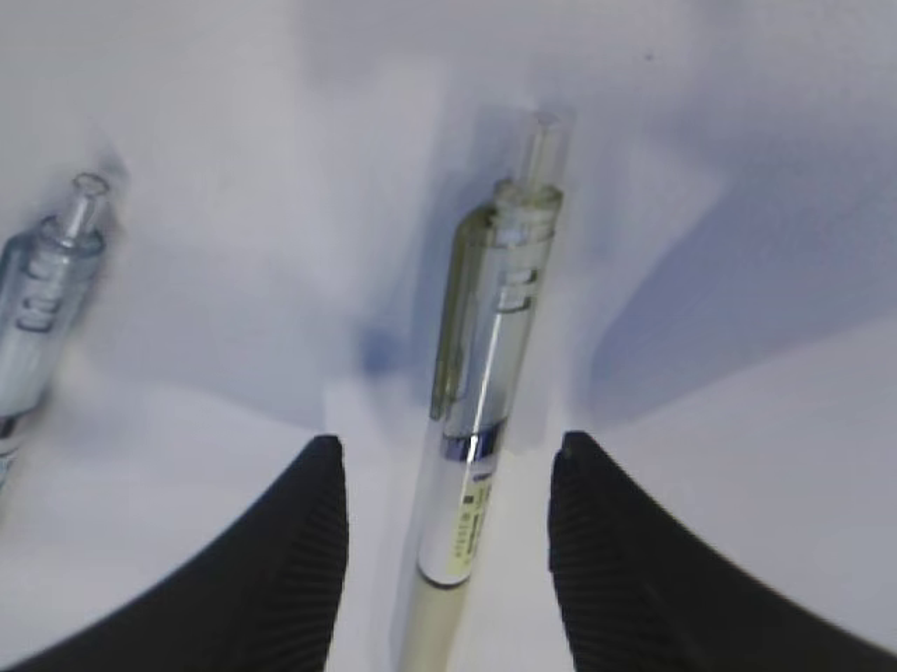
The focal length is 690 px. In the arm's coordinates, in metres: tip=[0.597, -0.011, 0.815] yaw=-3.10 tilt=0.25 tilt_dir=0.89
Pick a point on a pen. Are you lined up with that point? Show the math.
Pen: at (502, 241)
Spot straight below the gripper: (450, 429)
Gap right in the image ≈ 0.007 m
Gap up in the image ≈ 0.038 m
Image right, in the arm's axes = (cos(yaw), sin(yaw)) = (cos(-3.10), sin(-3.10)) = (-0.999, -0.042)
Image up, in the arm's axes = (-sin(yaw), cos(yaw)) = (0.042, -0.999)
Move = gap right × image right + gap up × image up = 0.007 × (-0.999, -0.042) + 0.038 × (0.042, -0.999) = (-0.005, -0.038) m
Goal = tip + move = (0.597, -0.011) + (-0.005, -0.038) = (0.592, -0.049) m
Distance to move = √((-0.005)² + (-0.038)²) = 0.038 m
Lined up (within 0.02 m)? 0.038 ≥ 0.02, so no
